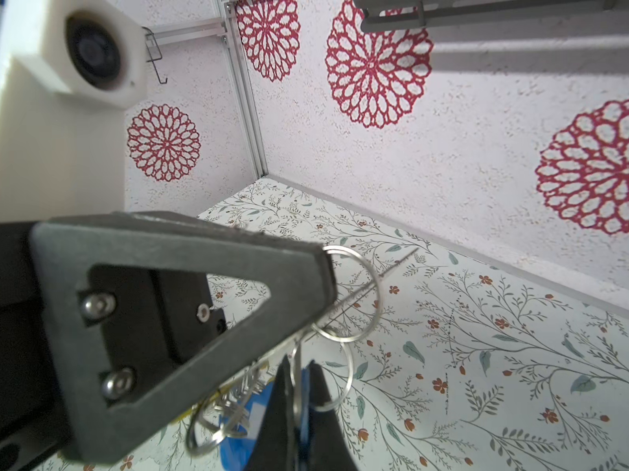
Q1. Which of these two is further from the camera: the point at (554, 235), the point at (245, 366)?
A1. the point at (554, 235)

Q2. What distance separates the point at (447, 117) from the camera? Report lengths in cm.
A2. about 44.1 cm

Q3. Looking at this photo, would you say the point at (111, 101) is nearer to the camera than the point at (305, 180)?
A3. yep

Q4. The point at (609, 270) is how far from the camera? Report lengths in cm.
A4. about 40.9 cm

Q5. Give the depth of the point at (323, 367) relative to the camera. Report lengths in cm.
A5. about 36.3 cm

